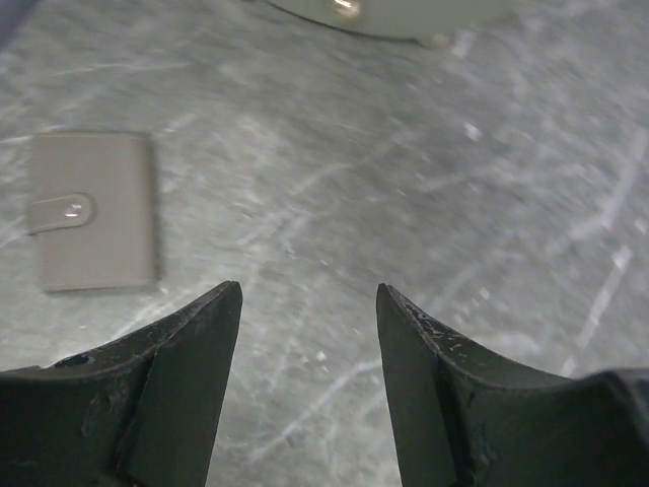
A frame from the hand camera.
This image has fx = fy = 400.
Q1. i need the depth for the card holder at (94, 212)
(A) 570 mm
(B) 267 mm
A1. (B)

Q2. For the log: distance between the card holder at (94, 212) and the spot at pixel (506, 246)?
(A) 169 mm
(B) 316 mm
A2. (B)

Q3. How far into the scene is the spot at pixel (145, 417), counting from the camera?
(A) 46 mm
(B) 78 mm
A3. (B)

Q4. Is the spot at pixel (251, 325) in excess of 390 mm from the lens?
(A) No
(B) Yes
A4. (A)

Q5. Is the spot at pixel (426, 471) more in the foreground than the spot at pixel (288, 237)?
(A) No
(B) Yes
A5. (B)

Q6. how far away is the spot at pixel (145, 417) from the spot at pixel (517, 32)
(A) 203 mm
(B) 785 mm
(C) 1543 mm
(D) 400 mm
A6. (D)

Q7. What is the distance between the camera and the spot at pixel (491, 49)?
(A) 1764 mm
(B) 1017 mm
(C) 586 mm
(D) 337 mm
A7. (D)

Q8. What is the distance between the camera and the spot at pixel (506, 246)?
(A) 235 mm
(B) 167 mm
(C) 333 mm
A8. (C)

